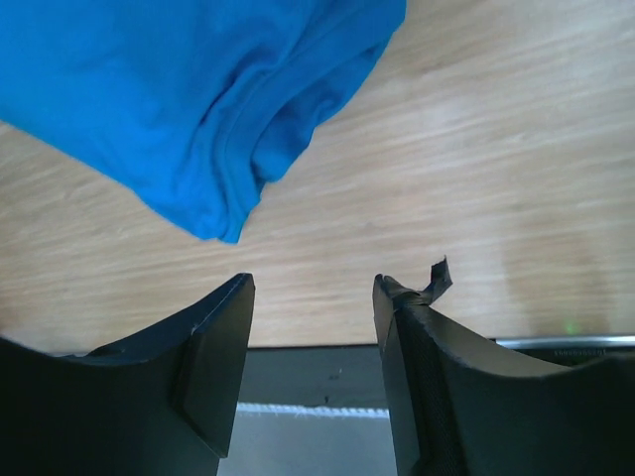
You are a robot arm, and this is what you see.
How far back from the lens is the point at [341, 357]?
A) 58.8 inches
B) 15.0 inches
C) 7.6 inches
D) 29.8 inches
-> B
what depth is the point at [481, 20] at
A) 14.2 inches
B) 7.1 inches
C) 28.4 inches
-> B
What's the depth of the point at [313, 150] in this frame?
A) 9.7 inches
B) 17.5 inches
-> A
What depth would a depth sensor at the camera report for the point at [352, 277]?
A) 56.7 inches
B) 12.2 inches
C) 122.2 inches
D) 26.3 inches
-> B
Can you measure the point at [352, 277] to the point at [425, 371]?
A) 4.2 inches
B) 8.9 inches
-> B
